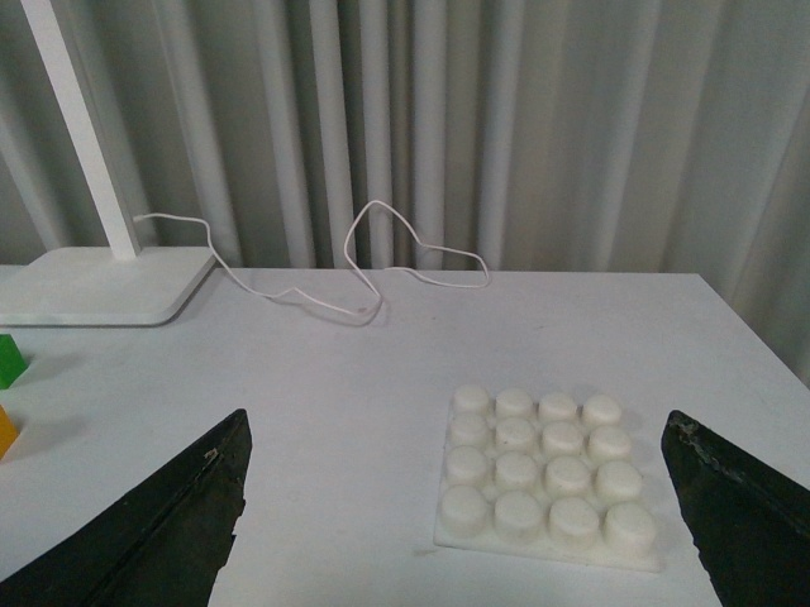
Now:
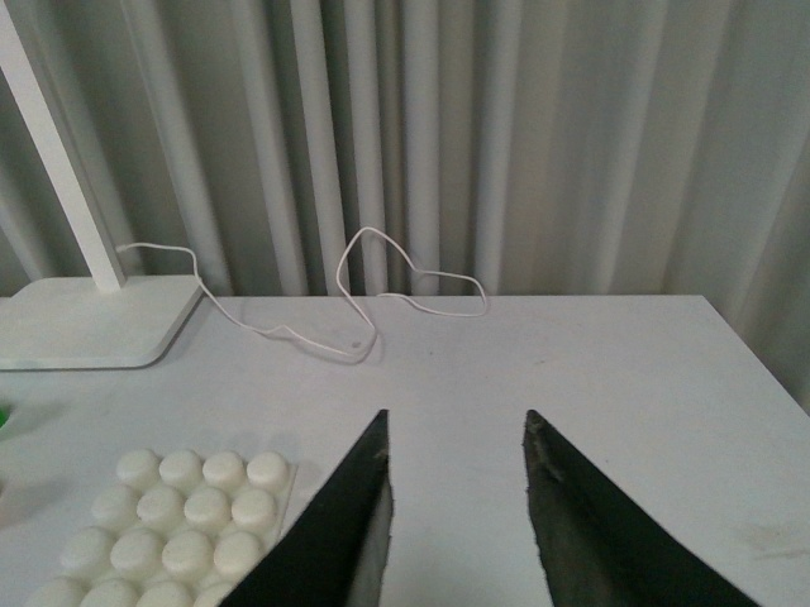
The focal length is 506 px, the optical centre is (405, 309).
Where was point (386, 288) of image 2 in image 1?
[392, 262]
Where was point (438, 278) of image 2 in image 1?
[442, 253]
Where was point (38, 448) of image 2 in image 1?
[57, 391]
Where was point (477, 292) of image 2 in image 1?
[480, 267]
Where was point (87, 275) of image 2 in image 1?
[105, 244]
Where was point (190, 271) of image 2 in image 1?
[204, 241]
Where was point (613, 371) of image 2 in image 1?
[609, 336]
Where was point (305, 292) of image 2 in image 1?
[313, 266]
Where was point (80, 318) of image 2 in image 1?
[97, 281]
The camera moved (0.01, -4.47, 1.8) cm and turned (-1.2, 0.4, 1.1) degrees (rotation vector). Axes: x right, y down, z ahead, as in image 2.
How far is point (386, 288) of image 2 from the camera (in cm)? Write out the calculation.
In image 1: (392, 262)
Lens distortion: small
Without the rotation = (392, 262) rotated by (1.2, -0.4, -1.1) degrees = (387, 252)
Disparity in y = 252 − 288 = -36 px
Pixels from centre = 252 − 309 = -57 px
Depth = (focal length × move down − pixels from centre × move ahead) / disparity = (506 × (-4.47) − (-57) × 1.8) / (-36) = (-2261.82 − (-102.6)) / (-36) = -2159.22 / (-36) = 60.0 cm
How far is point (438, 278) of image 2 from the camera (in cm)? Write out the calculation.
In image 1: (442, 253)
Lens distortion: small
Without the rotation = (442, 253) rotated by (1.2, -0.4, -1.1) degrees = (437, 242)
Disparity in y = 242 − 278 = -36 px
Pixels from centre = 242 − 309 = -67 px
Depth = (focal length × move down − pixels from centre × move ahead) / disparity = (506 × (-4.47) − (-67) × 1.8) / (-36) = (-2261.82 − (-120.6)) / (-36) = -2141.22 / (-36) = 59.5 cm
